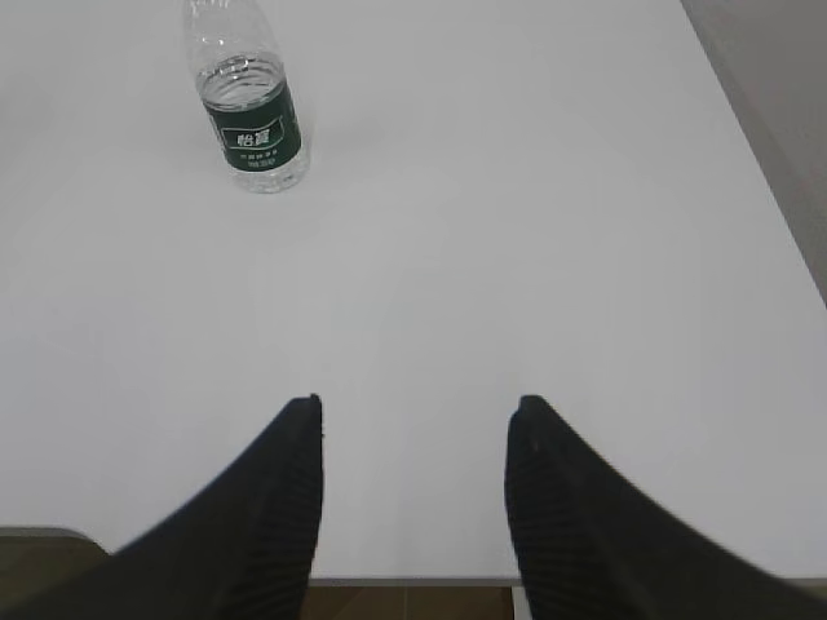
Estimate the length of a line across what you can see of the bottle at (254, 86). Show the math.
Physical span ~ 5.8 cm
Edge pixels: (203, 106), (285, 75)
Apparent span = sqrt((285 - 203)**2 + (106 - 75)**2) = 88 px
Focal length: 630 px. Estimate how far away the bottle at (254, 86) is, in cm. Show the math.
Depth = focal length * physical span / apparent span = 630 * 5.8 / 88 = 41.5 cm
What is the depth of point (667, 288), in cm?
41.2
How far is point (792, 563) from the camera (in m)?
0.309
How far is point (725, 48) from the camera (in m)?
0.726
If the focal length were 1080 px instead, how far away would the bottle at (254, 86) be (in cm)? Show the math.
Depth = focal length * physical span / apparent span = 1080 * 5.8 / 88 = 71.2 cm
